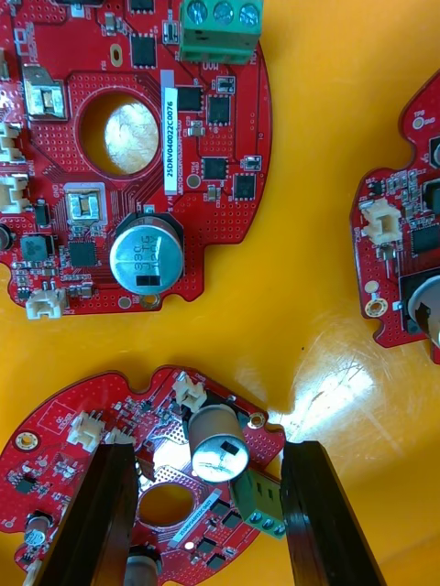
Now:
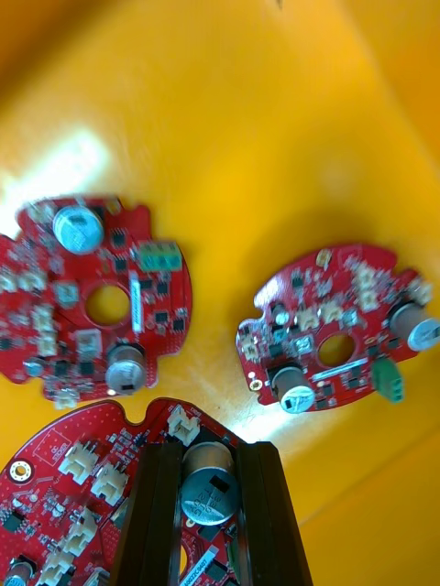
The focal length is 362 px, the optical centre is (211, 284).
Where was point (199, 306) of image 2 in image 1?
[283, 155]
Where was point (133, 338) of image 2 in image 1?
[163, 205]
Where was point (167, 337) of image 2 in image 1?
[223, 210]
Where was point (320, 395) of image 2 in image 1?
out of view
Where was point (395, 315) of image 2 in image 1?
out of view
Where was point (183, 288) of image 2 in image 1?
[258, 114]
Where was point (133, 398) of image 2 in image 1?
[161, 321]
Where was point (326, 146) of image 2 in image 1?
out of view
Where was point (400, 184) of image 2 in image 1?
out of view
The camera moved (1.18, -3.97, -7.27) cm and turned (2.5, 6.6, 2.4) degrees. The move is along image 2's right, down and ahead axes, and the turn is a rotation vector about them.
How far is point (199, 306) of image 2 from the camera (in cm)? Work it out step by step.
In image 1: (283, 155)
Lens distortion: small
With the camera's turn undone = (283, 155) rotated by (-2.5, -6.6, -2.4) degrees = (235, 172)
Parallax in y = 172 - 306 = -134 px
Pixels from centre = 172 - 284 = -112 px
Depth = (focal length × move down - pixels from centre × move ahead) / parallax = (362 × (-3.97) - (-112) × (-7.27)) / (-134) = (-1437.14 - 814.24) / (-134) = -2251.38 / (-134) = 16.8 cm
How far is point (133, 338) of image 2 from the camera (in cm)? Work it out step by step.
In image 1: (163, 205)
Lens distortion: small
With the camera's turn undone = (163, 205) rotated by (-2.5, -6.6, -2.4) degrees = (117, 223)
Parallax in y = 223 - 338 = -115 px
Pixels from centre = 223 - 284 = -61 px
Depth = (focal length × move down - pixels from centre × move ahead) / parallax = (362 × (-3.97) - (-61) × (-7.27)) / (-115) = (-1437.14 - 443.47) / (-115) = -1880.61 / (-115) = 16.4 cm
